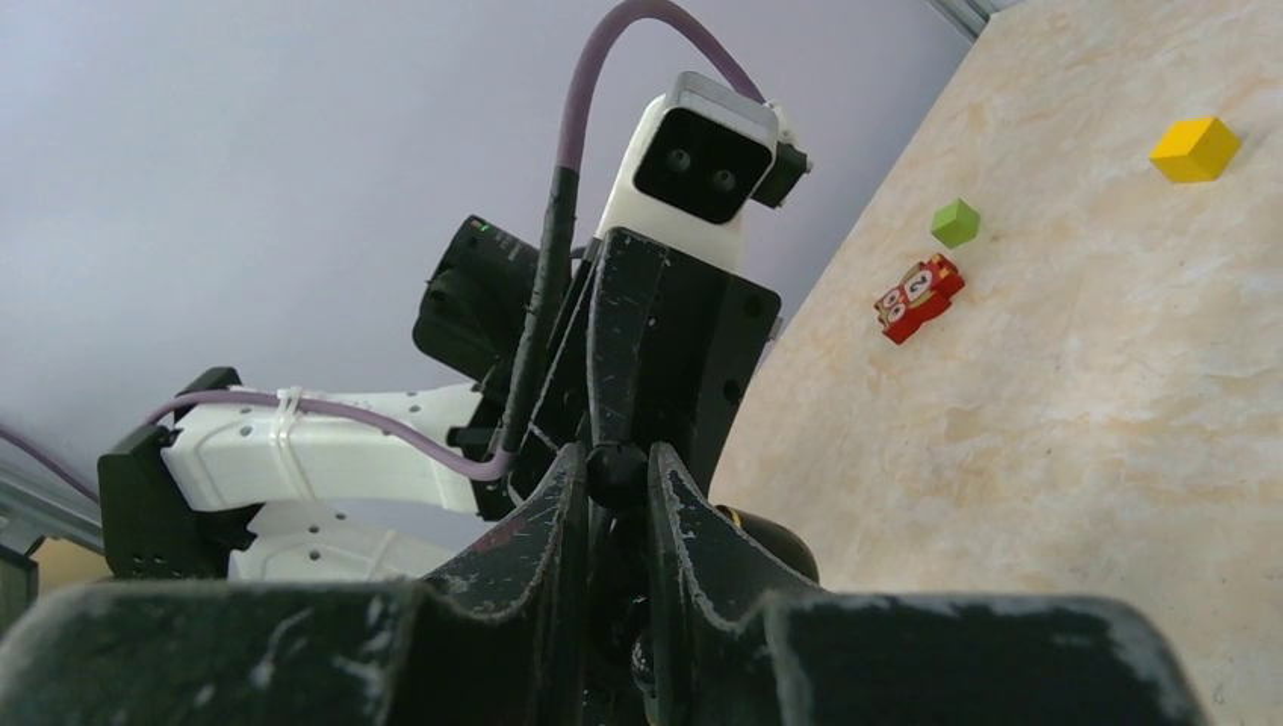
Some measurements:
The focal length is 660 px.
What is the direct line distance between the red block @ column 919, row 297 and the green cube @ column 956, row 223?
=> ~2.8 inches
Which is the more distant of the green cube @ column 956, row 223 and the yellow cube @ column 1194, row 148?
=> the green cube
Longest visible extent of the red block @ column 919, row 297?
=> ~2.9 inches
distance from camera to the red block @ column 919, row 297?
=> ~20.4 inches
